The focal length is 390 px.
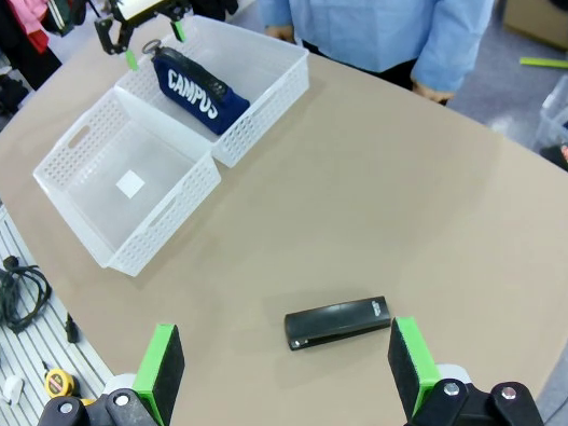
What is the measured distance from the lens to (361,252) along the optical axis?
474 millimetres

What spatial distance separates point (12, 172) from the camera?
72.7cm

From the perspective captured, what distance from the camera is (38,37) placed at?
1.538 meters

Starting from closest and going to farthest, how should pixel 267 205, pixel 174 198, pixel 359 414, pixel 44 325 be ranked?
pixel 359 414, pixel 174 198, pixel 267 205, pixel 44 325

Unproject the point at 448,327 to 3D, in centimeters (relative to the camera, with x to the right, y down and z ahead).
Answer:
(18.9, 13.0, 40.7)

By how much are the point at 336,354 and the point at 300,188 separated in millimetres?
228

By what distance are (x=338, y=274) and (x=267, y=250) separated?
98 mm

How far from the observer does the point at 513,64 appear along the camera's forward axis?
1.715 meters

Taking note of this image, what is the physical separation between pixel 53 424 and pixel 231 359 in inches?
15.44

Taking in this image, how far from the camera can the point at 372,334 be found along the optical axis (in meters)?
0.425

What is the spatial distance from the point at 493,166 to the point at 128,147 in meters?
0.590

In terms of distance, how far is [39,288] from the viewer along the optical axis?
2.358 ft

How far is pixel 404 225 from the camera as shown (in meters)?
0.476

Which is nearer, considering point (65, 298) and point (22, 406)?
point (65, 298)

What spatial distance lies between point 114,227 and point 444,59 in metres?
0.595

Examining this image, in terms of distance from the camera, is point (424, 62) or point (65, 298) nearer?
point (65, 298)

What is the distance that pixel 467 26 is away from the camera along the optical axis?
1.660 ft

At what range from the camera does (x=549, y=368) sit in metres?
0.352

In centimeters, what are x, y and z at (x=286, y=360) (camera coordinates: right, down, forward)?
(0.3, 17.2, 43.4)

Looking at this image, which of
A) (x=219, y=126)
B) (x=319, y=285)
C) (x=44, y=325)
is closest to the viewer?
(x=319, y=285)

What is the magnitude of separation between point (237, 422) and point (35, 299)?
58.3cm

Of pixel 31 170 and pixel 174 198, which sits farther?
pixel 31 170

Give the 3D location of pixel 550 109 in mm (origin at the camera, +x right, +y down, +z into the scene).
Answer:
(1208, -474, 1443)
